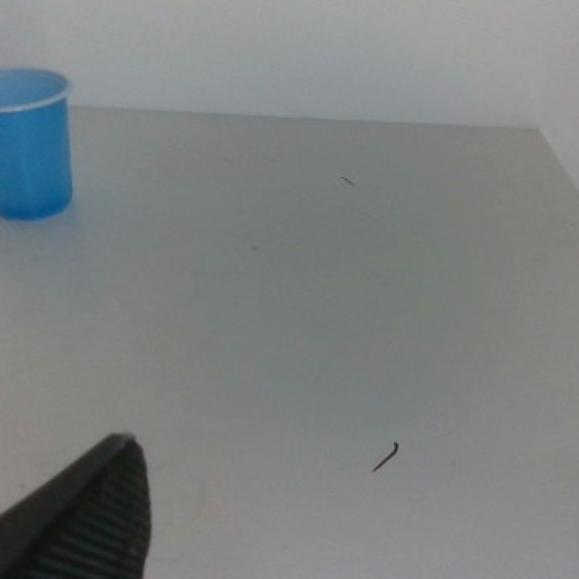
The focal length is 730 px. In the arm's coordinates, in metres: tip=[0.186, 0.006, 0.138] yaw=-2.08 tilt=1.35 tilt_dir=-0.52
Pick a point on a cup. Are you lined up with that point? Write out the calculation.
Cup: at (7, 102)
Where the gripper would land if lowered vertically: below the image
Offset right in the image ≈ -0.209 m
Offset up in the image ≈ 0.361 m
Image right, in the arm's axes = (cos(yaw), sin(yaw)) = (cos(-2.08), sin(-2.08)) = (-0.487, -0.873)
Image up, in the arm's axes = (-sin(yaw), cos(yaw)) = (0.873, -0.487)
Move = offset right × image right + offset up × image up = -0.209 × (-0.487, -0.873) + 0.361 × (0.873, -0.487) = (0.417, 0.007) m
New position = tip + move = (0.186, 0.006) + (0.417, 0.007) = (0.603, 0.013) m
Length of the move = √(0.417² + 0.007²) = 0.417 m
Lined up (within 0.02 m)? 0.417 ≥ 0.02, so no
